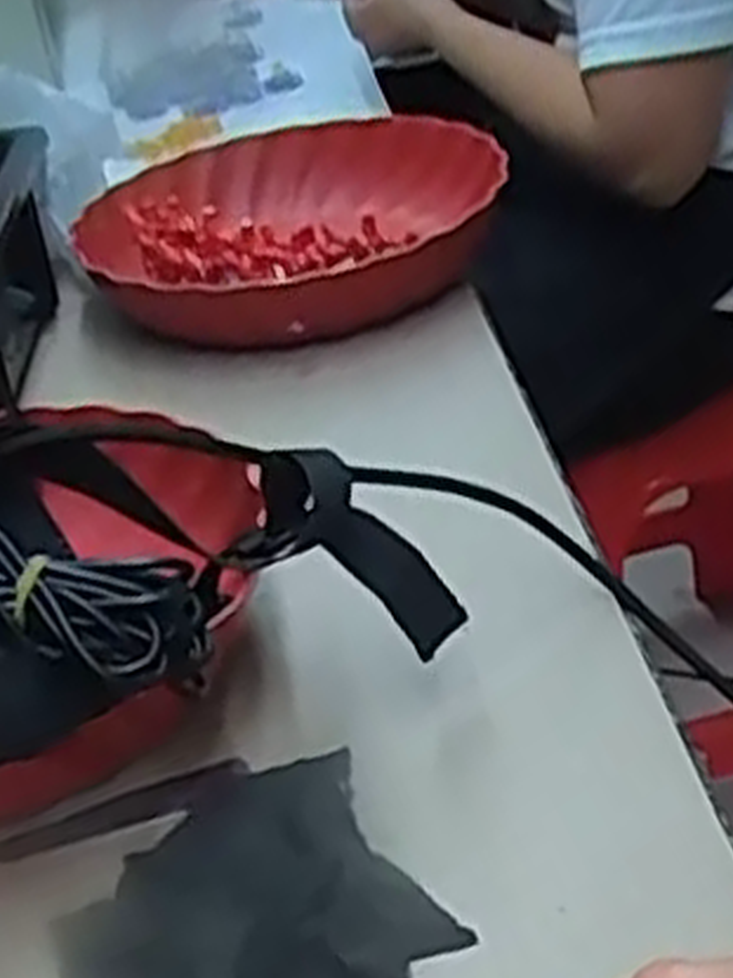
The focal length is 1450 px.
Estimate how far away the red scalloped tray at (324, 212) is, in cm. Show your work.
Edges: (74, 254), (506, 181)
Actual size ≈ 25.7 cm
Size in pixels = sqrt((506 - 74)^2 + (254 - 181)^2) = 438 px
Depth = focal length * actual size / size in pixels = 1450 * 25.7 / 438 = 85.1 cm
